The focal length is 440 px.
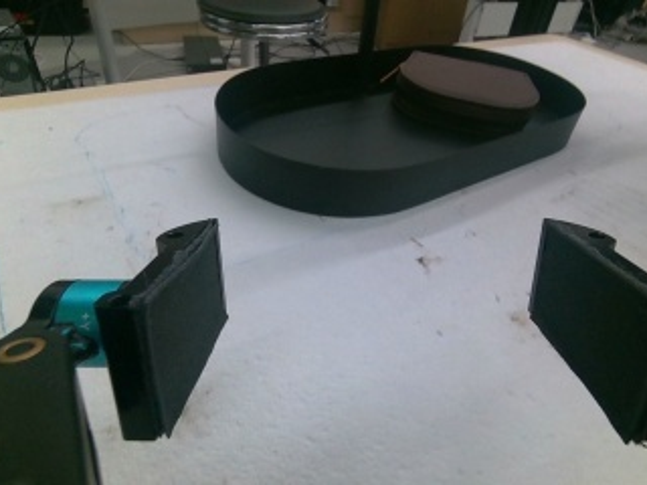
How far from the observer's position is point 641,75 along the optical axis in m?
0.508

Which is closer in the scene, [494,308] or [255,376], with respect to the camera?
[255,376]

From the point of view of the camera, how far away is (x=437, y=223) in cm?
24.5

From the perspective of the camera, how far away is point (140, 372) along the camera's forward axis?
0.072 metres

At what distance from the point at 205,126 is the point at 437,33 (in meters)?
2.421

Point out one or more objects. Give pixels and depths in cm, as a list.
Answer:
- tray [346, 176]: 22.6 cm

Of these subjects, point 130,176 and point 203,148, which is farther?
point 203,148

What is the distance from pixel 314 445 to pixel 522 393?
8.2cm

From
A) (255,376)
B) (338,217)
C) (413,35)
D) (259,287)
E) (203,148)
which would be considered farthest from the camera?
(413,35)

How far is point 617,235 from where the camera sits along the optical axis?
249mm

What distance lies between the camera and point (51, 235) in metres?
0.213

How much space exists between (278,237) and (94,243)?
87 mm

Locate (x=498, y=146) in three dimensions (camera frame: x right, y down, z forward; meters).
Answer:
(0.109, -0.060, 0.269)

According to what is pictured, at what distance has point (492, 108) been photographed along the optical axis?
0.317 metres

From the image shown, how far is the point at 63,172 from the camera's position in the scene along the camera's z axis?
0.253 meters

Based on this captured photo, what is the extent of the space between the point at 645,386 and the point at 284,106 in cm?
30.2

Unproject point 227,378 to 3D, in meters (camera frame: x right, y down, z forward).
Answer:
(-0.035, 0.050, 0.161)

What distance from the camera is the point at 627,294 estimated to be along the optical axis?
73 mm
